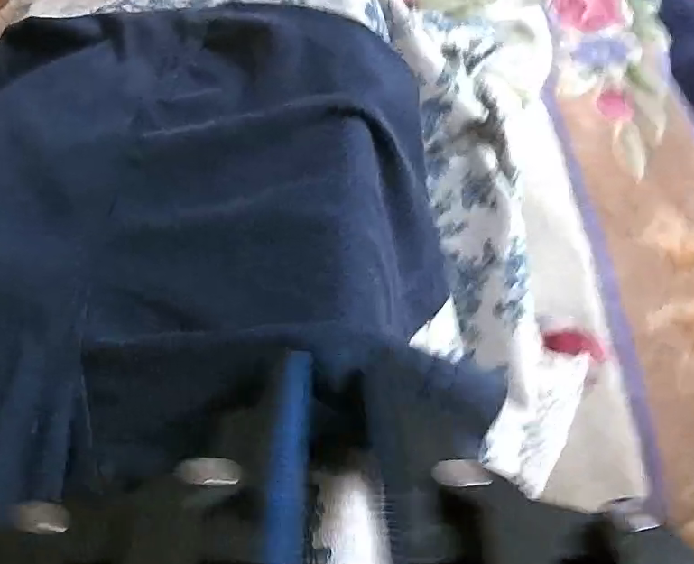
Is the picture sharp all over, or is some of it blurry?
It's soft overall, with noticeable blur on the gripper along the bottom edge.
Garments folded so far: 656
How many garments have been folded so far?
656 garments
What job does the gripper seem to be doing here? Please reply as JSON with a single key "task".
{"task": "handling or folding clothes"}
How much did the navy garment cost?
Can't tell from a photo.
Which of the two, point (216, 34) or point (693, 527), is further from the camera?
Point (693, 527)
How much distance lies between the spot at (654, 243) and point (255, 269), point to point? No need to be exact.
0.37 m
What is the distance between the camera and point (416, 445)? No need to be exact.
0.09 m
